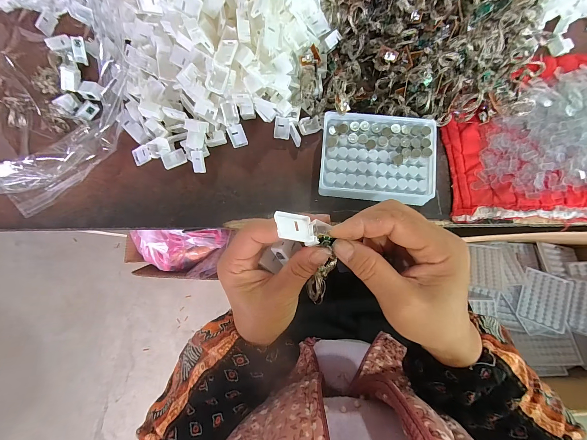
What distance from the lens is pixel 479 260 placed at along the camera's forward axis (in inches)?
27.39

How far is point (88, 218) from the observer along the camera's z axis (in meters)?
0.327

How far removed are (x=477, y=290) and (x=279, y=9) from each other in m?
0.751

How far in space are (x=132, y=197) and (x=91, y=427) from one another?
3.817ft

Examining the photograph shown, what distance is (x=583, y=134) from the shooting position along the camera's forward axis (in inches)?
12.40

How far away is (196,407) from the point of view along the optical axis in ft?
0.812

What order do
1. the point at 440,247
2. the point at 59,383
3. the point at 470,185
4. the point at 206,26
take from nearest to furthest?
the point at 440,247
the point at 206,26
the point at 470,185
the point at 59,383

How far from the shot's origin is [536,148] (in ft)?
1.060

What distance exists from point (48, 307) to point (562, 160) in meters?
1.553

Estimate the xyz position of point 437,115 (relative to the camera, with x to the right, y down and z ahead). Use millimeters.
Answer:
(180, -131, 325)

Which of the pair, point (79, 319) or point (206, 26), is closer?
point (206, 26)

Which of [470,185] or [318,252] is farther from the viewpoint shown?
[470,185]

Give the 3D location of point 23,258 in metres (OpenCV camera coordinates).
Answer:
(-1.111, 0.161, 1.072)

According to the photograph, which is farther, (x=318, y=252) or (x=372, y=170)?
(x=372, y=170)

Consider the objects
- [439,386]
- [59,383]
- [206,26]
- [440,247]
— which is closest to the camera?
[440,247]

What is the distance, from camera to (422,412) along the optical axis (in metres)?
0.195

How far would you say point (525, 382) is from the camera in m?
0.198

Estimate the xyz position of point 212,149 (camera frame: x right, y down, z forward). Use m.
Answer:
(-0.105, -0.091, 0.337)

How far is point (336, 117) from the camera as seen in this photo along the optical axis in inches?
12.13

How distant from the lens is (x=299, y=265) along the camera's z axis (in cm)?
19.3

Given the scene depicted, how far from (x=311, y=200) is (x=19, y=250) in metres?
1.393

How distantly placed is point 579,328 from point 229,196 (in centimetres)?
86.2

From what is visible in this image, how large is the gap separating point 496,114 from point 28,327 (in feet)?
5.233
